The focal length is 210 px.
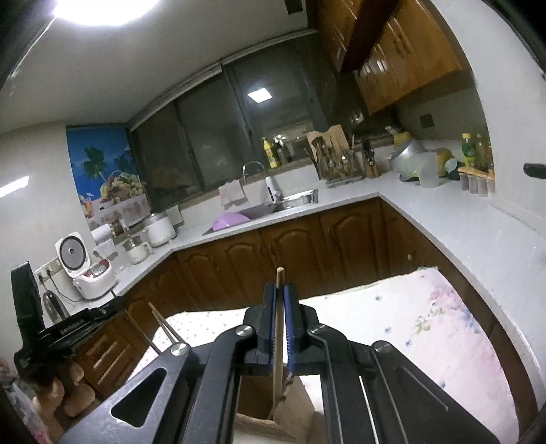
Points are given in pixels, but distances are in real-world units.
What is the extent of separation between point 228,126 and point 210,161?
38.3cm

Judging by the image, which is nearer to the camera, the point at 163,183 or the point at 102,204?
the point at 102,204

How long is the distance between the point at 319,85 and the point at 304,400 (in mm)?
1958

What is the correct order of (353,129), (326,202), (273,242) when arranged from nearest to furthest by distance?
(326,202) < (273,242) < (353,129)

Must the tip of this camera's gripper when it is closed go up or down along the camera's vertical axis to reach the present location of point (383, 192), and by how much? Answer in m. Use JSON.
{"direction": "up", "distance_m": 0.249}

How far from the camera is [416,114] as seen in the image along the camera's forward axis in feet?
3.53

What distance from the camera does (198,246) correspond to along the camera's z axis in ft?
4.48

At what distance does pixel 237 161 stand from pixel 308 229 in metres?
1.06

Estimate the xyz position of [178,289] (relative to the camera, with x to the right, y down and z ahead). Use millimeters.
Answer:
(-725, 405, 1394)

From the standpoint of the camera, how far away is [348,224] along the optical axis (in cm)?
113.1

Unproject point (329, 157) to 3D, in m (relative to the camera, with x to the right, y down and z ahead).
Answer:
(0.359, -0.530, 1.362)

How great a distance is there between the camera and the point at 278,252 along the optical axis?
4.183ft

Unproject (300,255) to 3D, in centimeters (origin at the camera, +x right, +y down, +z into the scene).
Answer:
(14.0, 12.5, 125.4)

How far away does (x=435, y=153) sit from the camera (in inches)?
28.73

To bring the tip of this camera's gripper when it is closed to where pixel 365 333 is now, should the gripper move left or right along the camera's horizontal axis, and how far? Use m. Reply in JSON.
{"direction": "right", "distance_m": 0.168}

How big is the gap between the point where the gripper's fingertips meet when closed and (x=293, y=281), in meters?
1.24

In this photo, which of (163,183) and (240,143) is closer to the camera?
(240,143)

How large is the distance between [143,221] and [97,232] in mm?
460

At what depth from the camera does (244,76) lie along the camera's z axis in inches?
60.41

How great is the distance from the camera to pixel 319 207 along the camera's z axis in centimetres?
112.0

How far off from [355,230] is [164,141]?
206.4 cm

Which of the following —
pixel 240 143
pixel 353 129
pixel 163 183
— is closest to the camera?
pixel 353 129

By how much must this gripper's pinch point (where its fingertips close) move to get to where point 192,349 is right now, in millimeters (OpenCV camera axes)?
(-34, 7, -62)

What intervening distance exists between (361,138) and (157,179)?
2.07 metres

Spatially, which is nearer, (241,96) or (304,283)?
(304,283)

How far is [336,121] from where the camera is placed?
59.98 inches

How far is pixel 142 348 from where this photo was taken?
0.92m
